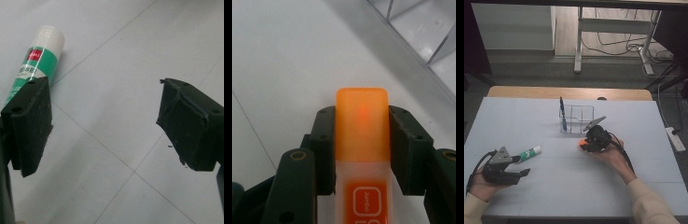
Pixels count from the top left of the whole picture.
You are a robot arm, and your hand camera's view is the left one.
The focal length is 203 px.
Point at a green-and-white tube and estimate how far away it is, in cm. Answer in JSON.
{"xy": [35, 65], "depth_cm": 14.6}
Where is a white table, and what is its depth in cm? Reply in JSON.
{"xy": [156, 42], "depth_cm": 19.7}
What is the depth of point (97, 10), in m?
0.215
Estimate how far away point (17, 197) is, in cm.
12.8
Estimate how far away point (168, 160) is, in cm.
14.4
